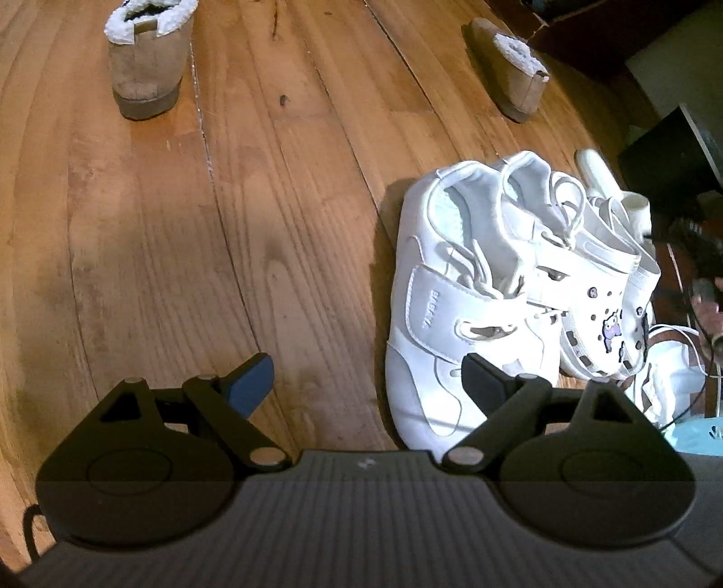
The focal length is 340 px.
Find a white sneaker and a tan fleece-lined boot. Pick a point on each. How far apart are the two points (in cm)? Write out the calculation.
White sneaker: at (457, 291), depth ≈ 21.0 cm
Tan fleece-lined boot: at (139, 56), depth ≈ 17.3 cm
Difference across the image ≈ 30.3 cm
Depth difference = 21.0 - 17.3 = 3.7 cm
Total distance = √(difference across the image² + depth difference²) = √(30.3² + 3.7²) = 30.5 cm
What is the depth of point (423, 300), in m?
0.225
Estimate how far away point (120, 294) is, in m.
0.200
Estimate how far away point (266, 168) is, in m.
0.266
